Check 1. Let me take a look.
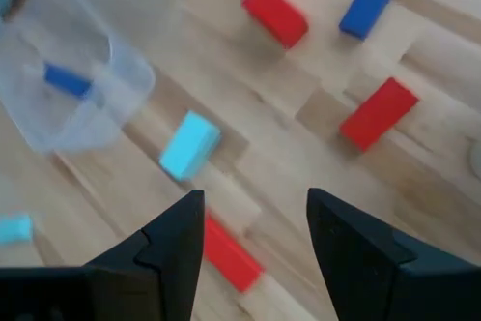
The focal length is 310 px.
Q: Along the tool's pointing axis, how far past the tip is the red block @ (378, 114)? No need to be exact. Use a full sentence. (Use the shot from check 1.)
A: The axial distance from the jaws to the red block @ (378, 114) is 16 centimeters.
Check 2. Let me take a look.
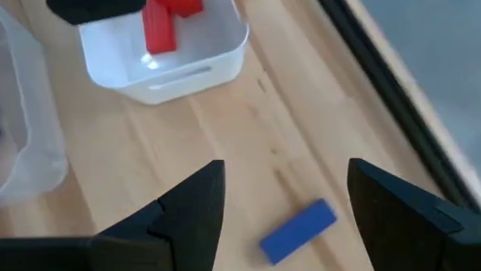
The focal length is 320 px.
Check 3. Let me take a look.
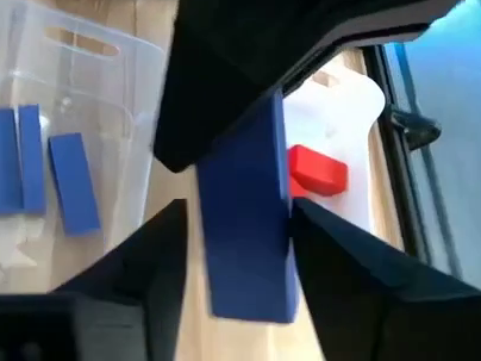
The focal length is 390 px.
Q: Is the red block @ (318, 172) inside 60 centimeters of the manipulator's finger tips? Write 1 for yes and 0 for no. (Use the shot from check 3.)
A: 1
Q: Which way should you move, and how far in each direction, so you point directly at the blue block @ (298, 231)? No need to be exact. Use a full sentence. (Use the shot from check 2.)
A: Before approaching the blue block @ (298, 231), the arm must first move 2 centimeters right and 15 centimeters down.
